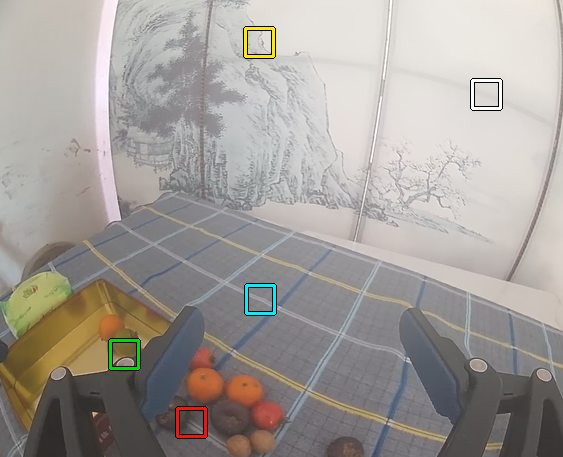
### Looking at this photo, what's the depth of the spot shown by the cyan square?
I'd say 40.4 cm.

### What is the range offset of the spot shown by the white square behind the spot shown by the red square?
The gap is 22.0 cm.

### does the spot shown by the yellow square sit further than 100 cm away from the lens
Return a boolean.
False

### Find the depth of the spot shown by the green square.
Estimated at 25.9 cm.

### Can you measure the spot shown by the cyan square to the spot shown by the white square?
Straight line: 68.1 cm.

